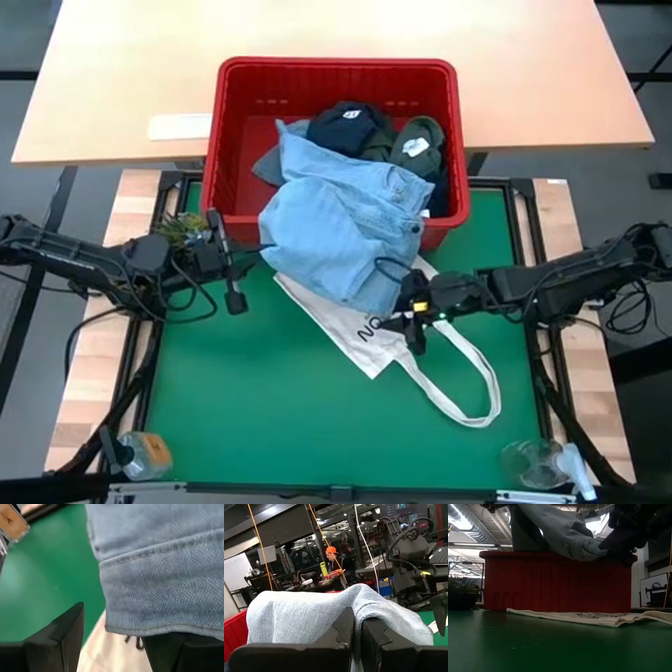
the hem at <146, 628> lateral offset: 0.015 m right
